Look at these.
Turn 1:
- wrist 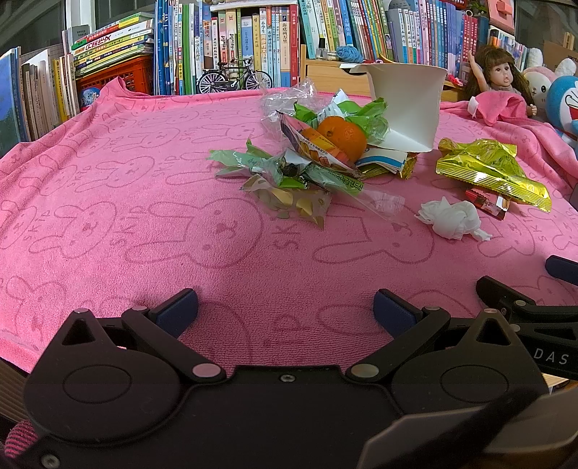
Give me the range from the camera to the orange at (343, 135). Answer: The z-distance from the camera to the orange at (343, 135) is 241 millimeters.
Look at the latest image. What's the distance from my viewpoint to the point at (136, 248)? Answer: The point at (136, 248) has a depth from the camera of 180 millimeters.
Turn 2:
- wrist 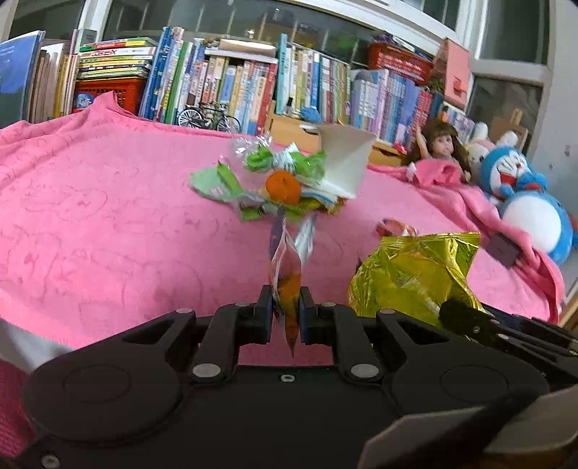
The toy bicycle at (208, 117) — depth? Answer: The toy bicycle at (208, 117) lies at roughly 671 millimeters from the camera.
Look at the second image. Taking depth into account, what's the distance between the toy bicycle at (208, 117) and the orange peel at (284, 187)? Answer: distance from the toy bicycle at (208, 117) to the orange peel at (284, 187) is roughly 478 millimeters
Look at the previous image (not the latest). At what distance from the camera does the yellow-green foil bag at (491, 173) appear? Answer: The yellow-green foil bag at (491, 173) appears at a camera distance of 192 millimeters.
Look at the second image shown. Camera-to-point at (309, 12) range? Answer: In camera coordinates, the point at (309, 12) has a depth of 738 millimeters.
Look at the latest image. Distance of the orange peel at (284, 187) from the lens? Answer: Looking through the camera, the orange peel at (284, 187) is about 320 millimeters away.
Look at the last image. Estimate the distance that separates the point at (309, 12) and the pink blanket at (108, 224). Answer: The distance of the point at (309, 12) from the pink blanket at (108, 224) is about 958 millimeters.
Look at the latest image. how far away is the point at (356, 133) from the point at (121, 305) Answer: The real-world distance between the point at (121, 305) and the point at (356, 133) is approximately 315 millimeters.
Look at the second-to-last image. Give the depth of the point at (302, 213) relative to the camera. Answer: From where the picture was taken, the point at (302, 213) is about 196 millimeters away.
